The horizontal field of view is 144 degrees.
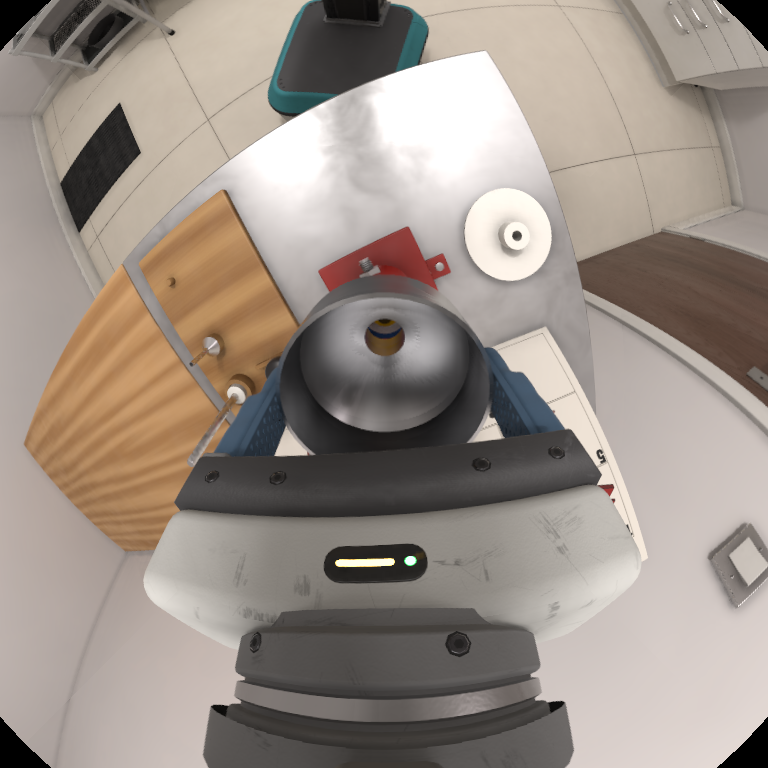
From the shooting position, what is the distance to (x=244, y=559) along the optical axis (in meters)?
0.050

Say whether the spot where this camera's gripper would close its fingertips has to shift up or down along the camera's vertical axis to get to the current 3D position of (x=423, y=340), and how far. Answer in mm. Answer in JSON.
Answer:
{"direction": "up", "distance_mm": 21}

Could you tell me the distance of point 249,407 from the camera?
0.412ft

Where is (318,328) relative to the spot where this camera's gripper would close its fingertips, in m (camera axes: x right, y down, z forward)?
(-0.037, -0.025, 0.003)

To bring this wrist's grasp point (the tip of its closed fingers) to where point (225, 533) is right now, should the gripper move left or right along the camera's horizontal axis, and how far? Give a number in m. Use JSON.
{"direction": "left", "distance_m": 0.035}

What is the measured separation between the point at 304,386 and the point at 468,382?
0.094 m

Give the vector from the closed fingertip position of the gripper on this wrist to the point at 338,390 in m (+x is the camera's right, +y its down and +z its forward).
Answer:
(-0.029, 0.010, 0.029)

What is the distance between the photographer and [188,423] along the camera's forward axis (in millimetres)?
430

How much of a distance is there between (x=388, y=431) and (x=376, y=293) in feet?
0.345

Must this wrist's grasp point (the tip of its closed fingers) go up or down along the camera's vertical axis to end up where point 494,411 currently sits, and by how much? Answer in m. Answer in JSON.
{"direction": "down", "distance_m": 0.019}

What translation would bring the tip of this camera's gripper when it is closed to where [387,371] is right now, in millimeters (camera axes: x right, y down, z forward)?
(2, -2, 44)

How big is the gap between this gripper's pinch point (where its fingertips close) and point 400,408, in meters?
0.042

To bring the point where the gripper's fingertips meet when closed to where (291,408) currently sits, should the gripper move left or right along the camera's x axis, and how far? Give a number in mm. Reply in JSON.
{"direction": "left", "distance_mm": 47}

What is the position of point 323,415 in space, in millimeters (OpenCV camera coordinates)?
(-36, 19, 181)

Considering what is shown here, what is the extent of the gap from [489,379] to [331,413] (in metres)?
0.100

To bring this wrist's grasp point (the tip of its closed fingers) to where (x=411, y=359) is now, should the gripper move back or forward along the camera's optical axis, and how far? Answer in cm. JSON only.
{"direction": "forward", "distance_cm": 3.9}

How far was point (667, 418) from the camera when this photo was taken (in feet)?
1.223

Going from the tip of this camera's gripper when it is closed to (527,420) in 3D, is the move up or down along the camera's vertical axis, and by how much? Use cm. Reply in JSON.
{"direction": "down", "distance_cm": 1.9}

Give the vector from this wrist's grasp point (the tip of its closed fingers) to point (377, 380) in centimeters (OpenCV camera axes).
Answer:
(-0.5, 0.4, 4.2)

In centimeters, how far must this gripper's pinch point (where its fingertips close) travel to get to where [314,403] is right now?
4.8
